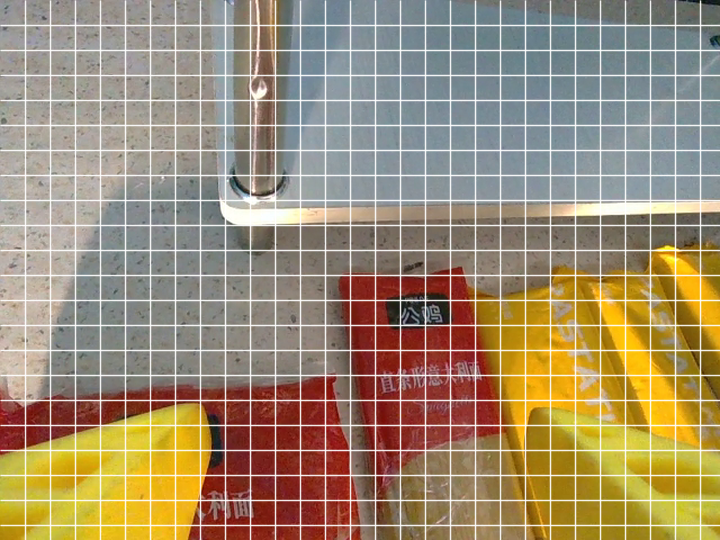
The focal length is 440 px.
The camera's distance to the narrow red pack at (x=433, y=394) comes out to 0.24 m.
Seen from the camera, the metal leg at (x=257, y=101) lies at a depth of 0.18 m.
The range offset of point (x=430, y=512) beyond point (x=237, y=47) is 0.05 m.
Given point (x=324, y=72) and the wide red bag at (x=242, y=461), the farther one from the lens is point (x=324, y=72).
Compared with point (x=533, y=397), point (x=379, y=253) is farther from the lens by 0.05 m.
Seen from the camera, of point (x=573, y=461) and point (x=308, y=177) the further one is point (x=308, y=177).
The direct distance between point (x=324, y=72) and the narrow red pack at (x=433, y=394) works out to 0.21 m.
